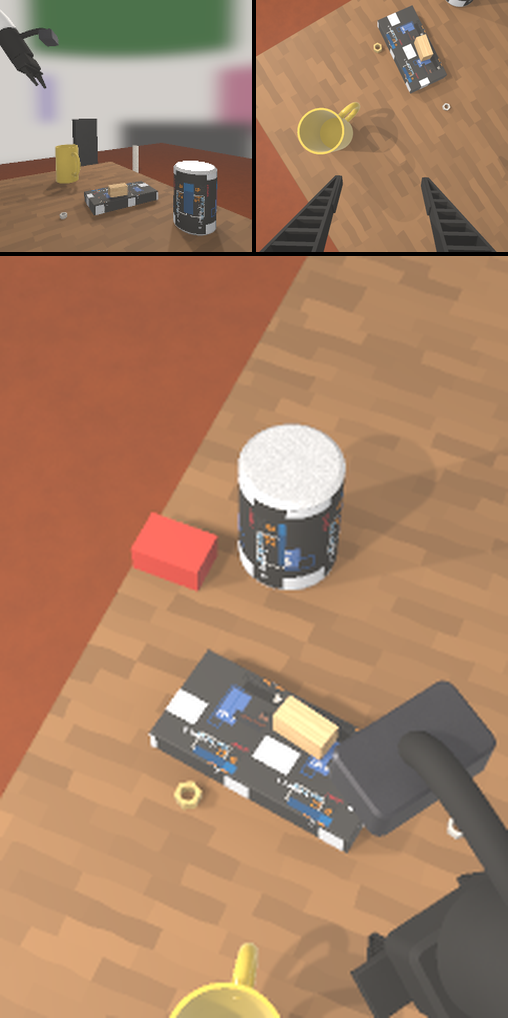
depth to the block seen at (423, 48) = 35 centimeters.
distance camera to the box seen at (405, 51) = 37 centimeters.
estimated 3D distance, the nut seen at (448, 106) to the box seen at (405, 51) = 14 centimeters.
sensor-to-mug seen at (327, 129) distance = 38 centimeters.
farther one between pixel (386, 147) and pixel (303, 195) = Pixel (303, 195).
